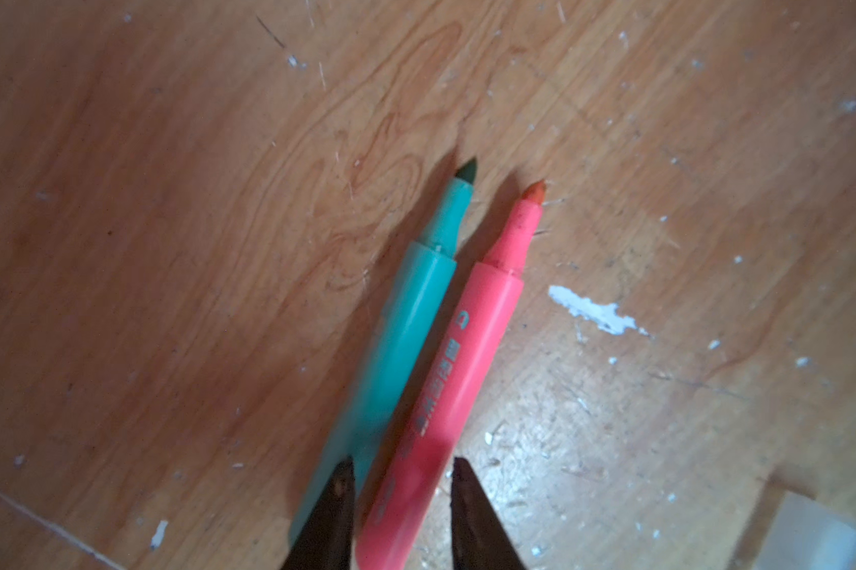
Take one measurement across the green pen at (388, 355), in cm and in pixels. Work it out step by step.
Real size ~ 1.4 cm
Edge pixels: (369, 347), (413, 366)
Apparent size = sqrt((413 - 369)**2 + (366 - 347)**2) = 48 px
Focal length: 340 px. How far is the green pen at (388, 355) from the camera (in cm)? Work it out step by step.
Distance = focal length * real size / apparent size = 340 * 1.4 / 48 = 9.9 cm
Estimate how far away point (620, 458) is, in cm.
11.0
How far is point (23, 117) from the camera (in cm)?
10.6
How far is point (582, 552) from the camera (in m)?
0.11
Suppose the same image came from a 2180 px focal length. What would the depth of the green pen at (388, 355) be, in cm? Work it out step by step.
Distance = focal length * real size / apparent size = 2180 * 1.4 / 48 = 63.6 cm
